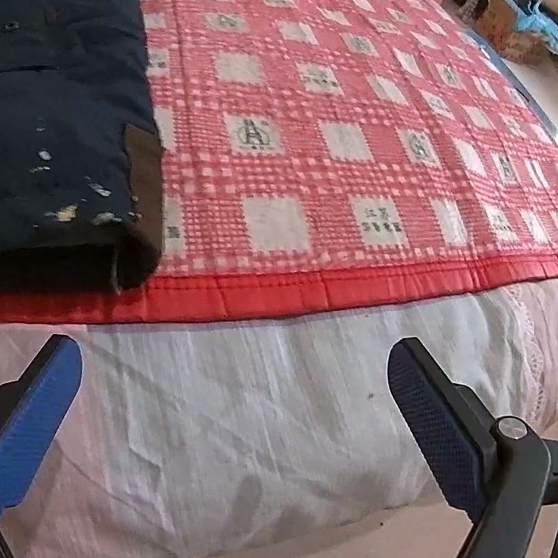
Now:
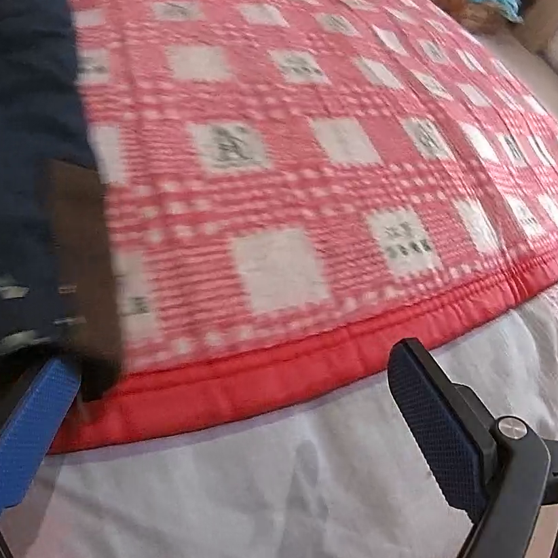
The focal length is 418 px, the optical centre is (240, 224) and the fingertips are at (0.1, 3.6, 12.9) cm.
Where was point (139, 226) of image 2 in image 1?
[179, 181]
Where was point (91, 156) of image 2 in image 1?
[155, 127]
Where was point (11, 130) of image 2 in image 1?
[99, 102]
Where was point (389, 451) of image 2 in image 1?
[340, 369]
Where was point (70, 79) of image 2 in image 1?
[142, 71]
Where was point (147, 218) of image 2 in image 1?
[185, 176]
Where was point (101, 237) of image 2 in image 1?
[158, 178]
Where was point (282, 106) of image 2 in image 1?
[299, 109]
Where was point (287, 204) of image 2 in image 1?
[290, 180]
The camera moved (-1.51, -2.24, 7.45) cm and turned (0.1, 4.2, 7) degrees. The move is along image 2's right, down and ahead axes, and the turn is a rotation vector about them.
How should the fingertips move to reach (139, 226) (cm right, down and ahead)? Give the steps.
In image 1: (179, 181)
Lens distortion: small
Corrected for the turn = (179, 181) rotated by (-0.1, -4.2, -7) degrees = (143, 191)
Disparity in y = 191 - 226 = -35 px
Pixels from centre = 191 - 224 = -33 px
Depth = (focal length * move down - pixels from centre * move ahead) / disparity = (418 * (-2.24) - (-33) * 7.45) / (-35) = (-936.32 - (-245.85)) / (-35) = -690.47 / (-35) = 19.7 cm
Right of the camera = (x - centre x) * depth / focal length = (139 - 240) * 19.7 / 418 = -4.8 cm
Down from the camera = (y - centre y) * depth / focal length = (226 - 224) * 19.7 / 418 = 0.1 cm
From the fingertips = (right, down, depth) - fingertips = (-4.8, 0.1, 19.7) - (0.1, 3.6, 12.9) = (-4.9, -3.5, 6.8) cm
Between the fingers? no
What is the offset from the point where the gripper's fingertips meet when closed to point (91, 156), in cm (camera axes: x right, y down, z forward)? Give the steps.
In image 1: (155, 127)
Lens distortion: too large to triangulate
Estimated depth ≈ 16.3 cm
Right of the camera ≈ -6.1 cm
Down from the camera ≈ -2.8 cm
From the fingertips = (right, down, depth) - fingertips = (-6.1, -2.8, 16.3) - (0.1, 3.6, 12.9) = (-6.2, -6.4, 3.4) cm
Between the fingers? no
